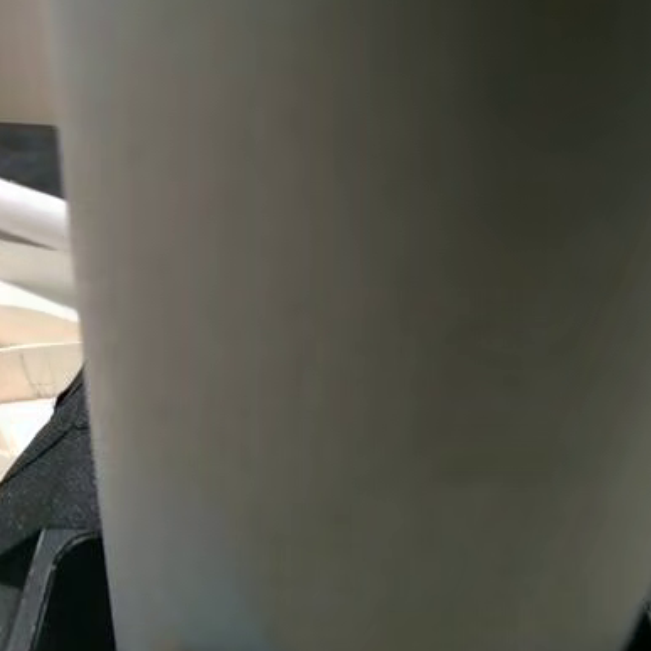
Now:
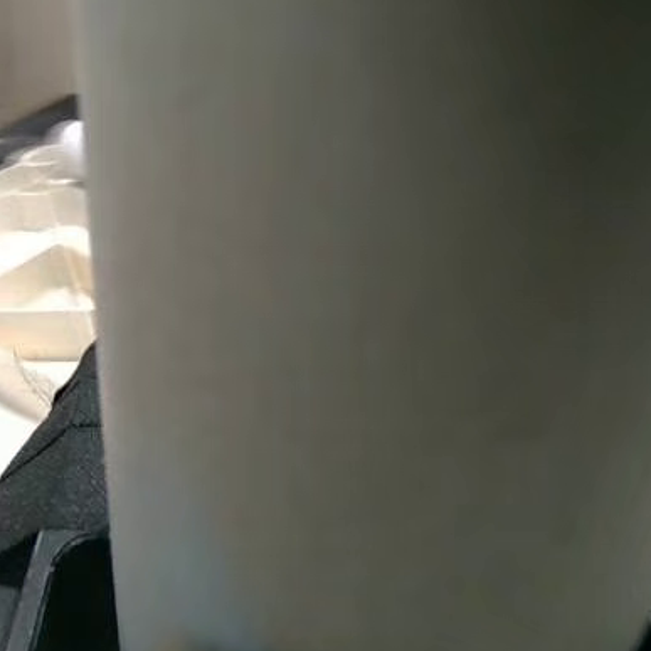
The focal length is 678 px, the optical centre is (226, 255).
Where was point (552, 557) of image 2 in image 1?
out of view
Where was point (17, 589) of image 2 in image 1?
on the gripper
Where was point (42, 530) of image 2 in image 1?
on the gripper
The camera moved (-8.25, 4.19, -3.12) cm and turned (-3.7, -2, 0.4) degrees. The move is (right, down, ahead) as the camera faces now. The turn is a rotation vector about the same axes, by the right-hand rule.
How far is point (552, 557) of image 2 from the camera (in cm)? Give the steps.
In image 1: out of view, so can't triangulate
Depth ≈ 5.4 cm
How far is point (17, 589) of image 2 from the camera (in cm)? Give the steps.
In image 1: it moves with the camera, so can't triangulate
Depth ≈ 5.9 cm
